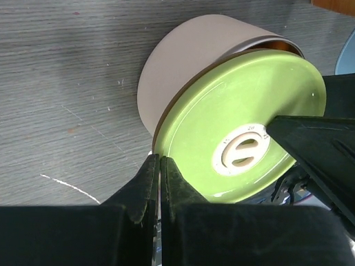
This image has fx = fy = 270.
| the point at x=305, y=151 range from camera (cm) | 17 |
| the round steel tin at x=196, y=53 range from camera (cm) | 16 |
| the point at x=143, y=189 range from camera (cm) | 10 |
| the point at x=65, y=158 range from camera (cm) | 21 |
